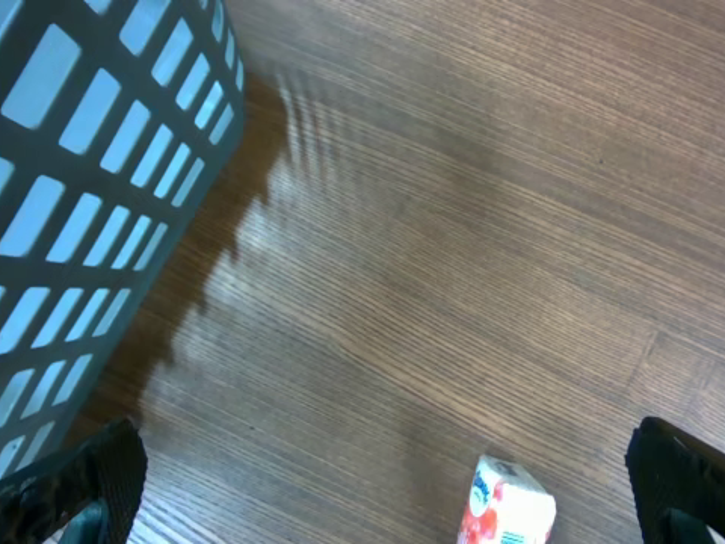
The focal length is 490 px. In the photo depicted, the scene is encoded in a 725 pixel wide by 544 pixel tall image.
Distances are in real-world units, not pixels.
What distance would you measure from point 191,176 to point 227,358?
10.6 cm

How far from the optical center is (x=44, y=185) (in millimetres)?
149

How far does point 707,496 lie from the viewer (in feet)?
0.230

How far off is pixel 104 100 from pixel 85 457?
4.70 inches

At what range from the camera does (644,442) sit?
88mm

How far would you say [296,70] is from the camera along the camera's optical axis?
0.305 metres

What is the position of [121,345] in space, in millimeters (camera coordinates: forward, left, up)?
(293, 140, -43)

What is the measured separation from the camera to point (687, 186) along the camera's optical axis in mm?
280

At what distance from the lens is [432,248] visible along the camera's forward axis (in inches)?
11.29

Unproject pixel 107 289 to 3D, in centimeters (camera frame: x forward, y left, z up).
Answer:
(22.4, 11.3, -0.8)

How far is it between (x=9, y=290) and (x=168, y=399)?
0.480 feet

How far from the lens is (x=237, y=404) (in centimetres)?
28.5

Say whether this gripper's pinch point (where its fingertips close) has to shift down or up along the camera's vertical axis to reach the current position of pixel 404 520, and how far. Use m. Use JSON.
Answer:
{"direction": "down", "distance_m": 0.105}

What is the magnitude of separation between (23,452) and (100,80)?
6.84 inches

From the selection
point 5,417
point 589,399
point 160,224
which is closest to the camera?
point 5,417

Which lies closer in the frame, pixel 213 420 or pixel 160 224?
pixel 160 224

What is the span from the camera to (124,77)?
162 mm

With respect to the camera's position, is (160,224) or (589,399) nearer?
(160,224)

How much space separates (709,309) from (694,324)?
0.042ft

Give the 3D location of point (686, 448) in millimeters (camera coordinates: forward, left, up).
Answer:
(75, -52, -28)

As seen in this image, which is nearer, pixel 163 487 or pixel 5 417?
pixel 5 417

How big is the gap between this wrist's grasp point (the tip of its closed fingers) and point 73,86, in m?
0.130

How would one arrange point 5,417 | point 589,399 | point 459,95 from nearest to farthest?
point 5,417
point 589,399
point 459,95

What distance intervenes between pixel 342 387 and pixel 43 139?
0.628ft

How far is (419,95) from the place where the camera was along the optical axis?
0.977ft

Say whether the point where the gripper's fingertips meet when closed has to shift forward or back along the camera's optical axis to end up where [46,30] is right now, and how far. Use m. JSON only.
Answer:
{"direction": "forward", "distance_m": 0.029}

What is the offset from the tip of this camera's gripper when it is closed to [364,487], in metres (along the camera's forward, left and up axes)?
(0.180, 0.003, -0.087)
